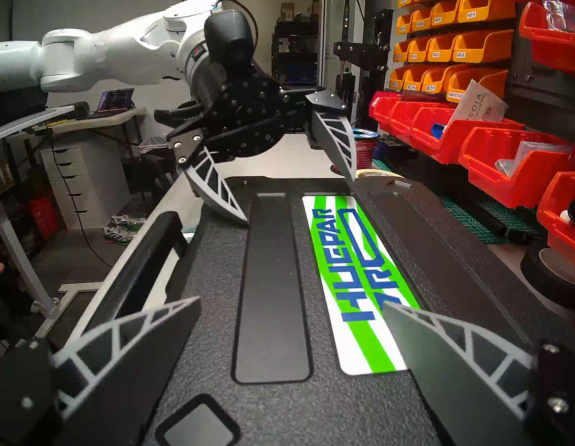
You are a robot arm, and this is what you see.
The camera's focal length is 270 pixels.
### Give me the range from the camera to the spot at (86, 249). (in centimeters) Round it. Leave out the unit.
182

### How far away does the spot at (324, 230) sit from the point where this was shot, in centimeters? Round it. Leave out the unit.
17

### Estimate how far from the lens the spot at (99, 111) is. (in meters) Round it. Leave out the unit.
1.94

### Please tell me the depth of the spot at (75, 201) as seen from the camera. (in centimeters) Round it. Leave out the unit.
197

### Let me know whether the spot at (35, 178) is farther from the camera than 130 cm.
yes

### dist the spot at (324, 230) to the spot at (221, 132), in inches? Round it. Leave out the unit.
5

